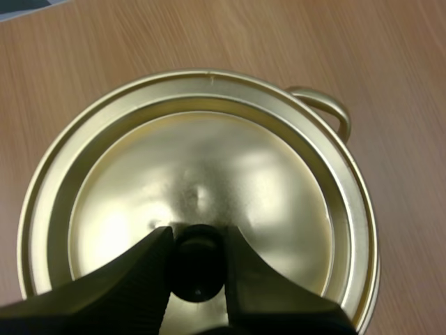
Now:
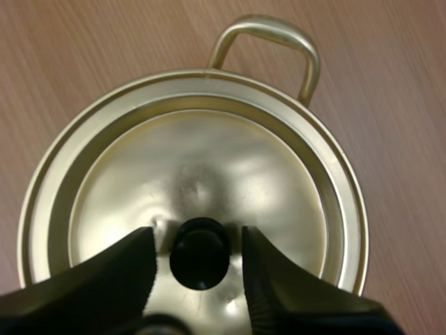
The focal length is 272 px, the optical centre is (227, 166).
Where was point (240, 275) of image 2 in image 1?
hidden
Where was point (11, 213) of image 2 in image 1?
hidden
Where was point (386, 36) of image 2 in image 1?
[404, 95]
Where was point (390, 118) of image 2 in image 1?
[407, 166]
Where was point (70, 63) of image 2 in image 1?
hidden
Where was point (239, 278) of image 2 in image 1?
hidden
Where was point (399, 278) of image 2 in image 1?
[413, 314]
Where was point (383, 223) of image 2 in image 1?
[398, 260]
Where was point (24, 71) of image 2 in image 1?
hidden
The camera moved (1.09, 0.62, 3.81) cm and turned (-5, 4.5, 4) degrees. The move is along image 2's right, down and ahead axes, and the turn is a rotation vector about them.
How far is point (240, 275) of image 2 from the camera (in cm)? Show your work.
In image 1: hidden, so can't triangulate
Depth by eye ≈ 13.4 cm
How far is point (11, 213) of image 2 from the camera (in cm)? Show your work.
In image 1: hidden, so can't triangulate
Depth by eye ≈ 19.9 cm
